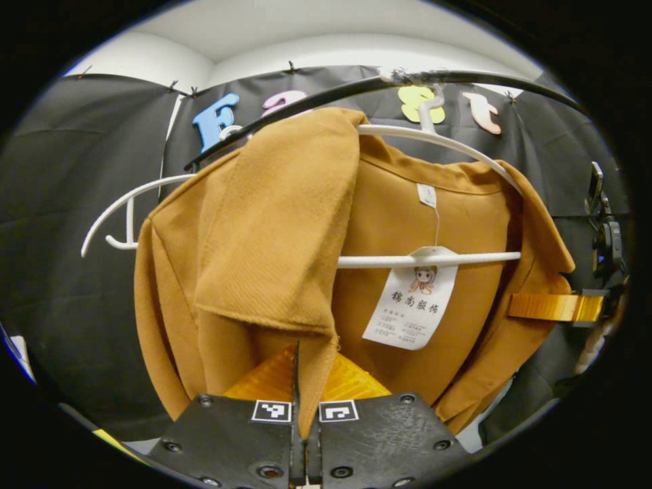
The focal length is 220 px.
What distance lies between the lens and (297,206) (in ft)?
0.268

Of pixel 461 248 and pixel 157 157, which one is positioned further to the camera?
pixel 157 157

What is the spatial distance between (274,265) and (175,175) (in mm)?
950

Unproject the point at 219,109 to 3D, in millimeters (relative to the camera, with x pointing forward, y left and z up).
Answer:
(704, 459, 688)

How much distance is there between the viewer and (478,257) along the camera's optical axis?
128 mm

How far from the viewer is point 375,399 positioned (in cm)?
6.3

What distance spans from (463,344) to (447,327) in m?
0.031

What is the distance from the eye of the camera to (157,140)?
633mm

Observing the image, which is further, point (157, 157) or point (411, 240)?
point (157, 157)

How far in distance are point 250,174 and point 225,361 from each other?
105mm

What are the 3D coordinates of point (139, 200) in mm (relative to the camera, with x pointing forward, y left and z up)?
(608, 723, 206)

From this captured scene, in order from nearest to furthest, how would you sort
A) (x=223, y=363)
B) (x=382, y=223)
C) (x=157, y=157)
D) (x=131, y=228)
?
(x=223, y=363) < (x=382, y=223) < (x=131, y=228) < (x=157, y=157)

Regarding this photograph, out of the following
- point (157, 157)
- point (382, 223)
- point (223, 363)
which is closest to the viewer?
point (223, 363)

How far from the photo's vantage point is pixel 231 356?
90 millimetres

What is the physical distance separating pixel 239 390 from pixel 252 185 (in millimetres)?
103

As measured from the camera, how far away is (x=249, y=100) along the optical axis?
69.0 cm

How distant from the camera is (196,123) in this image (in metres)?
0.721

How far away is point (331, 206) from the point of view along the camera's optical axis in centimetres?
8.3

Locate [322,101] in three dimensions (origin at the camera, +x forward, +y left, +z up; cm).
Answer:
(16.4, 0.0, 15.2)

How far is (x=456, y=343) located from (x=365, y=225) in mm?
129

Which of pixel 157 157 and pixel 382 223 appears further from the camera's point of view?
pixel 157 157

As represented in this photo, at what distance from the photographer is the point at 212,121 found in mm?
704

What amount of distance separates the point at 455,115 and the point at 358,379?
0.896m
